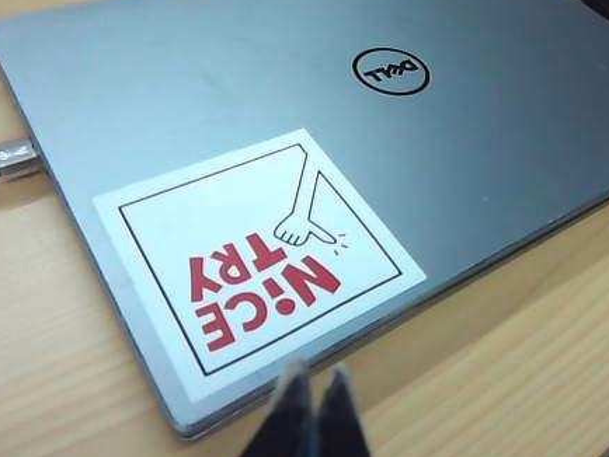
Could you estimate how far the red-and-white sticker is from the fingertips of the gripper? Around 14.0 cm
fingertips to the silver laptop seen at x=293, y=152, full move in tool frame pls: 2.9 cm left / 5.6 cm down / 16.9 cm forward
